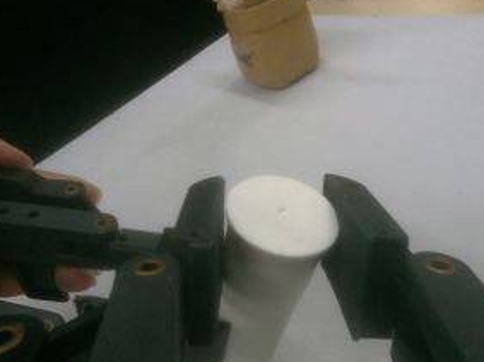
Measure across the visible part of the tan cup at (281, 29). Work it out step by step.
True size ≈ 7.2 cm
Edges: (233, 44), (312, 21)
Apparent size = √((312 − 233)² + (44 − 21)²) = 82 px
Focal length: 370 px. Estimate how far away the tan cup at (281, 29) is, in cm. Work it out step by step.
Distance from the camera = focal length × true size / apparent size = 370 × 7.2 / 82 = 32.5 cm
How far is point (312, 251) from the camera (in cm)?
7.8
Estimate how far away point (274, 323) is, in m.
0.093
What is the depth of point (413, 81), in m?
0.281
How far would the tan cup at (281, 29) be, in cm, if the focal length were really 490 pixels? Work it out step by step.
Distance from the camera = focal length × true size / apparent size = 490 × 7.2 / 82 = 43.0 cm
